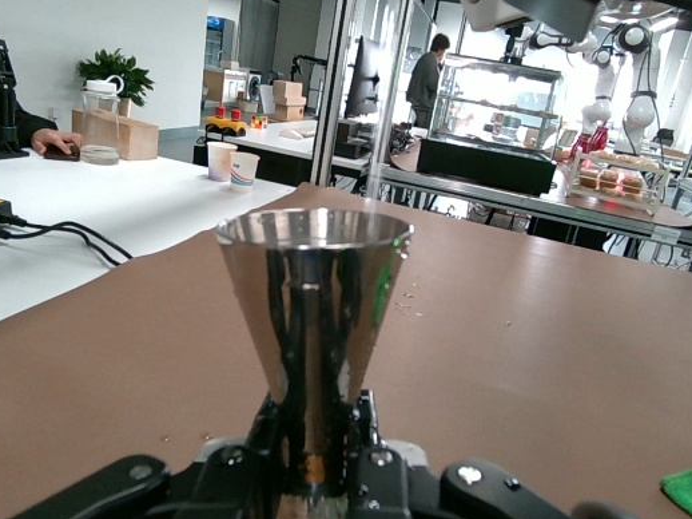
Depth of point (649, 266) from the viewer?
Point (649, 266) sits about 115.7 centimeters away.
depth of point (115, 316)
57.6 centimeters, roughly.
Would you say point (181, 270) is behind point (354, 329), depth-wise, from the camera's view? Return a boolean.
true
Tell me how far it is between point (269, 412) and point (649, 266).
They're about 123.4 centimeters apart.
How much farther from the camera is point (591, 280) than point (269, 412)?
Point (591, 280) is farther by 84.0 centimeters.
